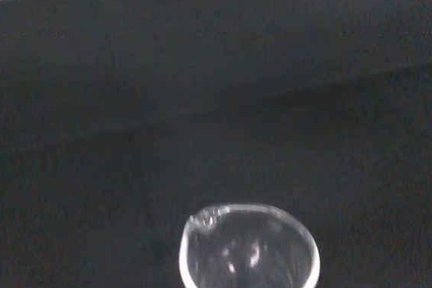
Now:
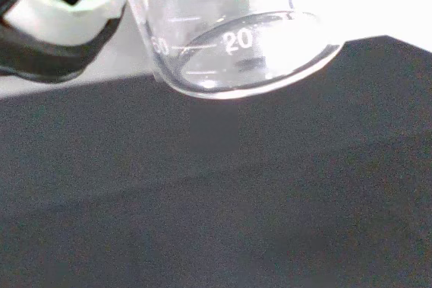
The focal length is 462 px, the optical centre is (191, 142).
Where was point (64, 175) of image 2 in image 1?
[50, 102]
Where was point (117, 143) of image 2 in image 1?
[110, 60]
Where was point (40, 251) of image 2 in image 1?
[31, 205]
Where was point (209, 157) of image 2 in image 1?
[223, 81]
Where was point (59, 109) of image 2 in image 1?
[34, 13]
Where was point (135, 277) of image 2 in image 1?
[150, 239]
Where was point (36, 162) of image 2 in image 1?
[14, 84]
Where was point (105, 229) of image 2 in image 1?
[108, 175]
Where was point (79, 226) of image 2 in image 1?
[75, 170]
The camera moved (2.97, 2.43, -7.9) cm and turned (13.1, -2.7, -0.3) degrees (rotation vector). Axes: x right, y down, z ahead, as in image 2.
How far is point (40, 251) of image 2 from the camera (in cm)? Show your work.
In image 1: (31, 205)
Lens distortion: small
Corrected for the turn = (31, 205) rotated by (-13.1, 2.7, 0.3) degrees = (46, 315)
Disparity in y = 315 − 251 = 64 px
Pixels from centre = 315 − 142 = 173 px
Depth = (focal length × move down − pixels from centre × move ahead) ÷ disparity = (462 × 2.43 − 173 × (-7.9)) ÷ 64 = (1122.66 − (-1366.7)) ÷ 64 = 2489.36 ÷ 64 = 38.9 cm
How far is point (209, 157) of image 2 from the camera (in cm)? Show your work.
In image 1: (223, 81)
Lens distortion: small
Corrected for the turn = (223, 81) rotated by (-13.1, 2.7, 0.3) degrees = (245, 187)
Disparity in x = 245 − 209 = 36 px
Pixels from centre = 245 − 191 = 54 px
Depth = (focal length × move right − pixels from centre × move ahead) ÷ disparity = (462 × 2.97 − 54 × (-7.9)) ÷ 36 = (1372.14 − (-426.6)) ÷ 36 = 1798.74 ÷ 36 = 50.0 cm
